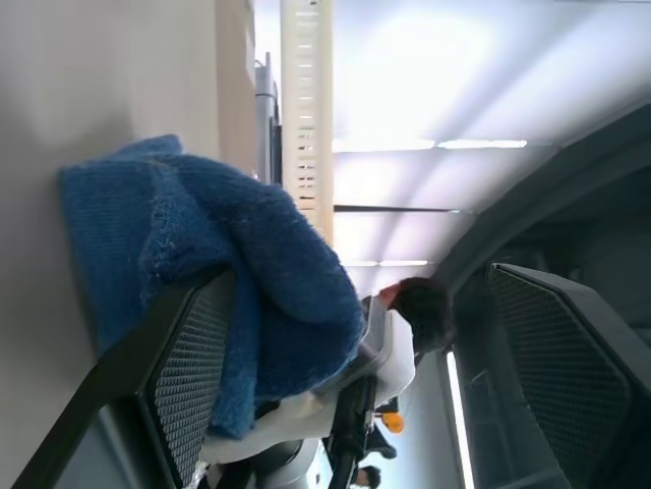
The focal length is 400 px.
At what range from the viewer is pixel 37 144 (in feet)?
0.343

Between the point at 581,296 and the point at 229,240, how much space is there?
0.081 metres

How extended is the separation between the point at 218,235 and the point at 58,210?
4.6 centimetres

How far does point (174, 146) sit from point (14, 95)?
0.053 m

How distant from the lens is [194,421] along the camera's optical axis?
0.073 m

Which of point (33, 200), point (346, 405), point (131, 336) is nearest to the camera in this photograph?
point (131, 336)

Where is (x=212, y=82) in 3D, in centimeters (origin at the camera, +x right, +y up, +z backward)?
(-10.2, 14.6, -35.3)

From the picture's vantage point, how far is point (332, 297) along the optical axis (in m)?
0.106

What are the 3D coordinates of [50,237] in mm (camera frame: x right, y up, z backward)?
(-72, 2, -104)

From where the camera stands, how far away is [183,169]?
0.107 meters

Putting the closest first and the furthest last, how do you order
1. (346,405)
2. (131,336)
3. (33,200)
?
(131,336), (33,200), (346,405)

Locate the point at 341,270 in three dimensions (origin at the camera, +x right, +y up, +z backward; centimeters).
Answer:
(0.4, -0.6, -10.7)

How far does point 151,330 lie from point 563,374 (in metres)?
0.073

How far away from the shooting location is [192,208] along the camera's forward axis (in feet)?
0.332

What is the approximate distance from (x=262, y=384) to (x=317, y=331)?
0.024 m

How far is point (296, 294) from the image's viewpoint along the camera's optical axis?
10.7 cm

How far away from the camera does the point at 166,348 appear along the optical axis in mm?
64

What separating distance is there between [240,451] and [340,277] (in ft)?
0.384

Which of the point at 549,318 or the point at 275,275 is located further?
the point at 275,275

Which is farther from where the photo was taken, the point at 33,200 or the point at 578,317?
the point at 33,200

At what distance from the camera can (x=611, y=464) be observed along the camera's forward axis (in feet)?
0.199

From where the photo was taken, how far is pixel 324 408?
17.5 centimetres

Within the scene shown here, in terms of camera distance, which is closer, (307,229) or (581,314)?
(581,314)
